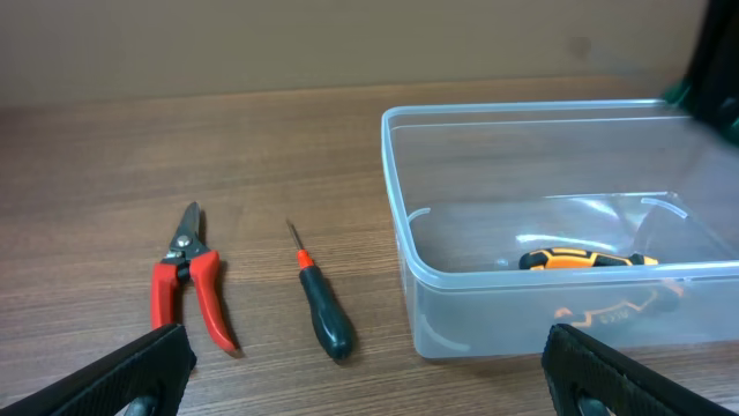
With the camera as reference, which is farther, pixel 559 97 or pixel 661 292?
pixel 559 97

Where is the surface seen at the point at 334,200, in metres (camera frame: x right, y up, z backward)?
(-0.036, 0.009, -0.376)

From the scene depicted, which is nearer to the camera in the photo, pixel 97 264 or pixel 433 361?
pixel 433 361

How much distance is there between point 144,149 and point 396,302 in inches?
14.45

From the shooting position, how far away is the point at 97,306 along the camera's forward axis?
0.922 feet

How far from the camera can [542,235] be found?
337mm

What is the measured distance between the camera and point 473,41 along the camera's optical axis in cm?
57.3

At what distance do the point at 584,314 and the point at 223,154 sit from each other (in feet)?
1.30

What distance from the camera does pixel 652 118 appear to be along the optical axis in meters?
0.32

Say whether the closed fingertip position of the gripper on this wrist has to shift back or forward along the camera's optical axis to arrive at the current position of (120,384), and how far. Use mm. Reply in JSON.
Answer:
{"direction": "back", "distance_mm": 25}

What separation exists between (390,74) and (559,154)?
0.33 metres

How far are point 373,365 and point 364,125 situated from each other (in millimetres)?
328

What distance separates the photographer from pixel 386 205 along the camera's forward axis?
1.218 ft

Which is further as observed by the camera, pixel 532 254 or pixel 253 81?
pixel 253 81

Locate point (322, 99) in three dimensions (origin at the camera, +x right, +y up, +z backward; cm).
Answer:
(-7.1, 16.1, -55.4)

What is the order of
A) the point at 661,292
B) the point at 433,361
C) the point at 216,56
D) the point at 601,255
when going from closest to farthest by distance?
the point at 661,292 < the point at 433,361 < the point at 601,255 < the point at 216,56

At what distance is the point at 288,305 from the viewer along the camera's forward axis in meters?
0.28

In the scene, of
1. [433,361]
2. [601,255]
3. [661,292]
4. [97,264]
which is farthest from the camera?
[97,264]

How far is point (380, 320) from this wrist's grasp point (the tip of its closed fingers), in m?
0.18

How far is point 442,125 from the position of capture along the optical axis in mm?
313

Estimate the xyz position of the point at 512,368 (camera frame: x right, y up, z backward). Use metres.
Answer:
(0.093, -0.104, -0.244)

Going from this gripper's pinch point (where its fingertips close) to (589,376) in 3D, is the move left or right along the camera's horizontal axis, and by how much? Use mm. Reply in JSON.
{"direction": "right", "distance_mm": 46}

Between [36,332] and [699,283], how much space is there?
41.6 cm

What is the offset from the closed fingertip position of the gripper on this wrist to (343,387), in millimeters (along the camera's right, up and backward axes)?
(-16, -79, -140)

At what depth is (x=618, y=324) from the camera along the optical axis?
22.1 centimetres

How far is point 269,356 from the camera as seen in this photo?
25.1cm

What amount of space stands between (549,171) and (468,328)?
0.683ft
